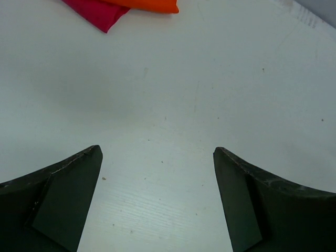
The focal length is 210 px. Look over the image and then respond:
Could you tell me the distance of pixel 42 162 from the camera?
1.071 ft

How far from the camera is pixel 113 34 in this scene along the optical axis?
0.37m

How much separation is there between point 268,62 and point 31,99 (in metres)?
0.49

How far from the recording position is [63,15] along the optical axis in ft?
1.15

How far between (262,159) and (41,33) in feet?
1.60

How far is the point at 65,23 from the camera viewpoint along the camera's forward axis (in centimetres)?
35.0

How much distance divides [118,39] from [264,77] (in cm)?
32.4

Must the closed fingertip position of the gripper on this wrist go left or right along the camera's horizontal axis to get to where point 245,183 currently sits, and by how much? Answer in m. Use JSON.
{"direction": "right", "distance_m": 0.042}

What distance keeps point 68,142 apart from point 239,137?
330mm

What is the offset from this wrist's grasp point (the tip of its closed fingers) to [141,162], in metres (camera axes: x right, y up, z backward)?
(-0.036, -0.045, -0.221)

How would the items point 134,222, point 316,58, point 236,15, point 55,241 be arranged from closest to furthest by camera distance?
point 55,241 < point 134,222 < point 236,15 < point 316,58

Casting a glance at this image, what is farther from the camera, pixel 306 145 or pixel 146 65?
pixel 306 145

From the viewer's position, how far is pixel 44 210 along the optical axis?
8.2cm

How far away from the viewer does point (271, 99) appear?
46.3 centimetres

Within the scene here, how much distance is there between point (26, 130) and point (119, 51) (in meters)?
0.20

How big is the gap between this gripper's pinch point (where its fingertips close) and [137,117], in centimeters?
23.2

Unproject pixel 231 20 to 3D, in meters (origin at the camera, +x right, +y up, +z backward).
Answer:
(0.149, 0.236, -0.448)

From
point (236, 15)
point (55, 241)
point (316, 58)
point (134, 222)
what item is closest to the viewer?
point (55, 241)

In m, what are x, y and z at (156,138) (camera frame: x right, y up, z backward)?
(-0.013, -0.020, -0.382)

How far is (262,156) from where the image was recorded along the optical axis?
17.55 inches

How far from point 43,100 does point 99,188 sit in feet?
0.56

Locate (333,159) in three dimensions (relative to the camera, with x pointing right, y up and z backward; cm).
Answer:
(41.8, -7.9, -50.4)

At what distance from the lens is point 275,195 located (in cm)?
6.7

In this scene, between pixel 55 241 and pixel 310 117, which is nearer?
pixel 55 241

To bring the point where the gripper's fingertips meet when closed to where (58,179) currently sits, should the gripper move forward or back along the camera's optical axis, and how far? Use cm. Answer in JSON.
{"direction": "back", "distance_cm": 5.7}

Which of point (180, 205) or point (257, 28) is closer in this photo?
point (180, 205)

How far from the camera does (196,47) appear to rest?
0.42m
